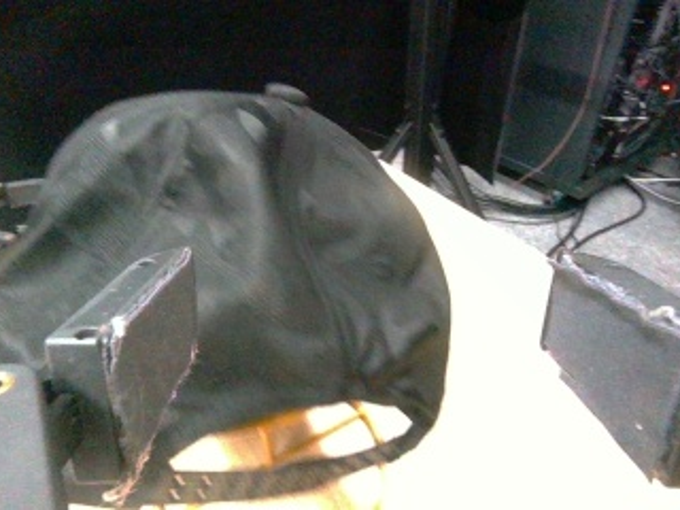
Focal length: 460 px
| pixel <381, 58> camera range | 58.6 inches |
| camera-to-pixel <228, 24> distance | 44.0 inches |
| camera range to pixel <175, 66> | 42.7 inches |
